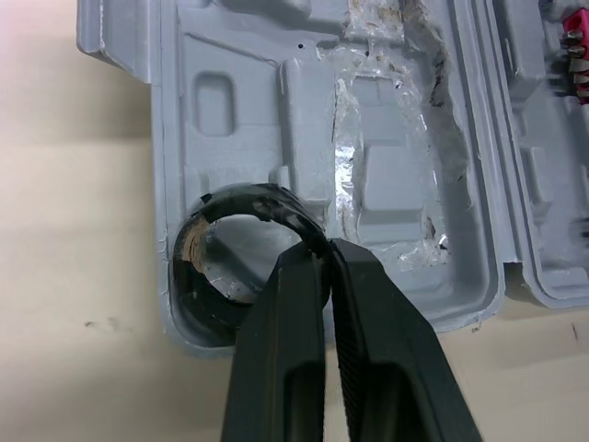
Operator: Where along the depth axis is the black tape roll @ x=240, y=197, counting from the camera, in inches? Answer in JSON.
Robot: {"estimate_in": 3.8}
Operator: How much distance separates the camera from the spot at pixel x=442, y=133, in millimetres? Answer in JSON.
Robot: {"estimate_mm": 144}
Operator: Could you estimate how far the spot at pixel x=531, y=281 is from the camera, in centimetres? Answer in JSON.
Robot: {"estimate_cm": 13.4}
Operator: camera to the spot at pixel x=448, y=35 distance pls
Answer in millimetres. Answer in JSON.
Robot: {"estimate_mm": 145}
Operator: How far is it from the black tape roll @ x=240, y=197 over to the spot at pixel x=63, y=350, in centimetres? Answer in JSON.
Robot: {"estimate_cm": 7.4}
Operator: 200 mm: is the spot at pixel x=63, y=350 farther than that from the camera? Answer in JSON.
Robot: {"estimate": false}
